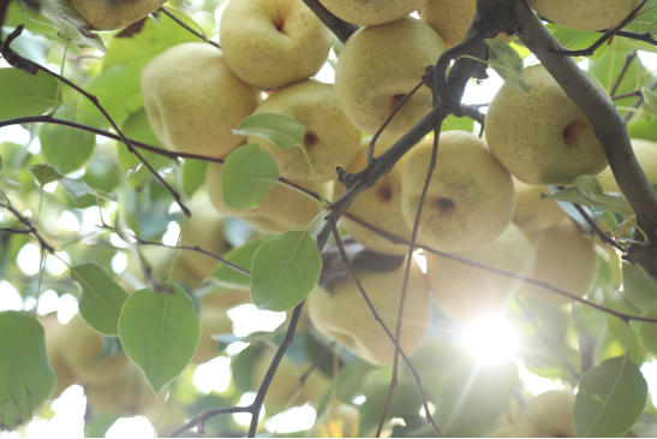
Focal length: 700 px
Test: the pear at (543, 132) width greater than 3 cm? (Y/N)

Y

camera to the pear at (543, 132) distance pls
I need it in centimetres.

~44.2 cm

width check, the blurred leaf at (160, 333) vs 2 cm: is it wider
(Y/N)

Y

